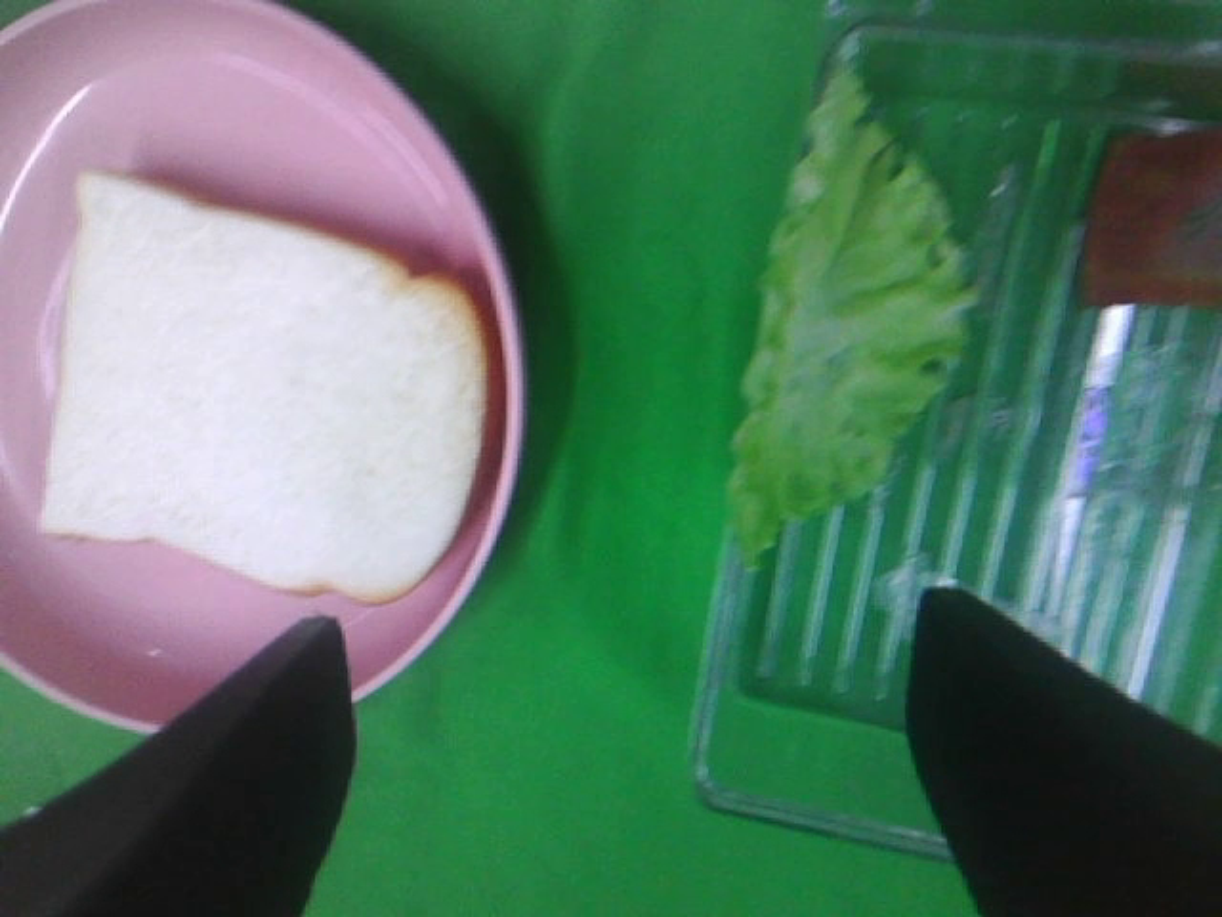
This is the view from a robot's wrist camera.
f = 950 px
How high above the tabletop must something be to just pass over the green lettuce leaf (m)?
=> 0.080 m
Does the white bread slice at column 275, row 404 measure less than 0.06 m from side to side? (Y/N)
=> N
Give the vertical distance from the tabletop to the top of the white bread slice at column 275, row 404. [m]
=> 0.032 m
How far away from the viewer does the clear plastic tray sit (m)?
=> 0.260 m
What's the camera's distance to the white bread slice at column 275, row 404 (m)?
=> 0.262 m
